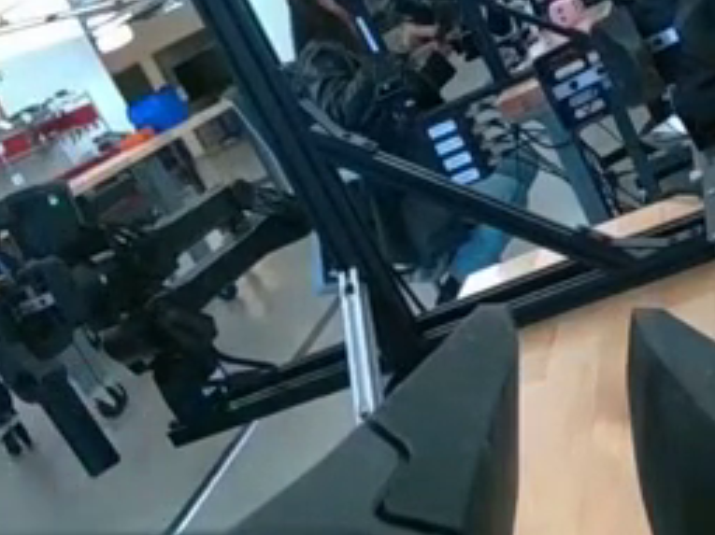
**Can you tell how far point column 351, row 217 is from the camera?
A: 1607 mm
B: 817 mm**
B

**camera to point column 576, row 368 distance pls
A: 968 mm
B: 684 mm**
B

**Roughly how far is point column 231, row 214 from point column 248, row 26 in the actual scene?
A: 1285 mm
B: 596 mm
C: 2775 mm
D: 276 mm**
D

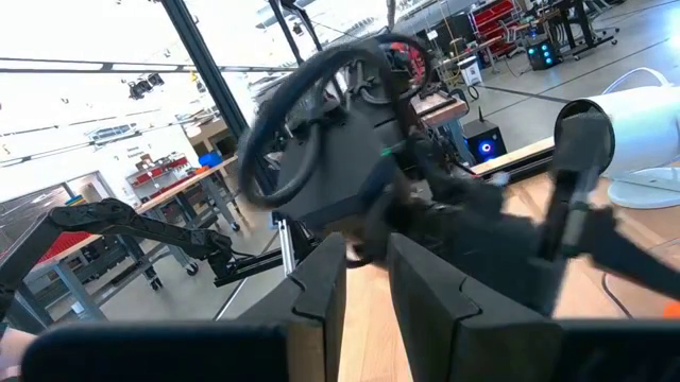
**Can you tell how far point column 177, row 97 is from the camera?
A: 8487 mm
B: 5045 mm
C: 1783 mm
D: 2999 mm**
B

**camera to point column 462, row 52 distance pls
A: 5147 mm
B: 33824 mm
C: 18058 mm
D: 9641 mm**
A

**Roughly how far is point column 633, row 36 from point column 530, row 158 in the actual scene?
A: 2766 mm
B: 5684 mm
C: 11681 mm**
B

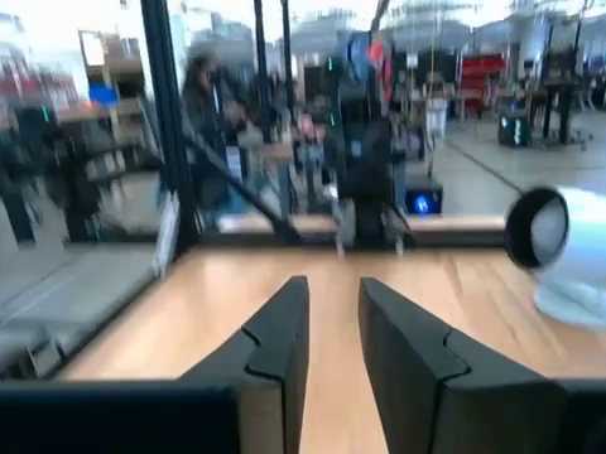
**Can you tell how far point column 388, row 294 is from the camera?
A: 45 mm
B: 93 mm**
B

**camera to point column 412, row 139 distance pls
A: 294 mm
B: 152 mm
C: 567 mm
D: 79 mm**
C

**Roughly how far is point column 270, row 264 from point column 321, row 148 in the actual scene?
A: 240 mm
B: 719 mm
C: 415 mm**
A

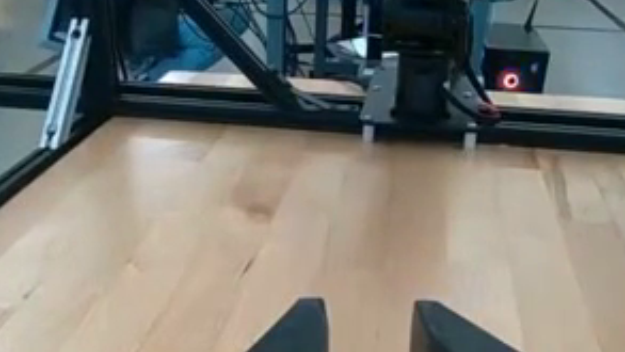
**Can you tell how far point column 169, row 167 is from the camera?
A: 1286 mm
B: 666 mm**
B

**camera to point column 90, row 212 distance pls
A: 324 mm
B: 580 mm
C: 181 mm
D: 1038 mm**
B

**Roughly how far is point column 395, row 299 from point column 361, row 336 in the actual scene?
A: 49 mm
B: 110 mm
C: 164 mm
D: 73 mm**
A

